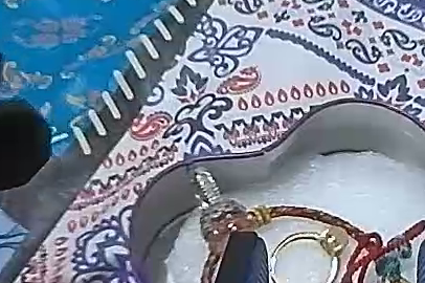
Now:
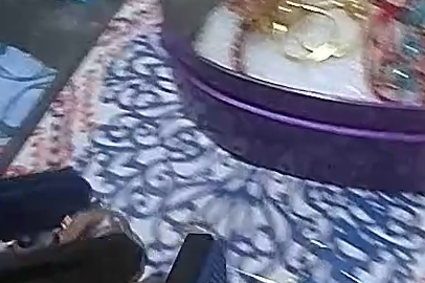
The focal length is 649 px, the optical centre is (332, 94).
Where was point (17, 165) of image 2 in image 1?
out of view
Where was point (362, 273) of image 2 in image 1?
out of view
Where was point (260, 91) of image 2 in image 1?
out of view
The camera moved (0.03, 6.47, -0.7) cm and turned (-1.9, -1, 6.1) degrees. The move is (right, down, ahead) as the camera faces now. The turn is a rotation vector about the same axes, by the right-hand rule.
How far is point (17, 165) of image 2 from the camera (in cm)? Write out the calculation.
Match in image 1: out of view, so can't triangulate
Depth by eye: about 20.6 cm
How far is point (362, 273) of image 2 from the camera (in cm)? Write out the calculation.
Match in image 1: out of view, so can't triangulate
Depth by eye: about 16.2 cm
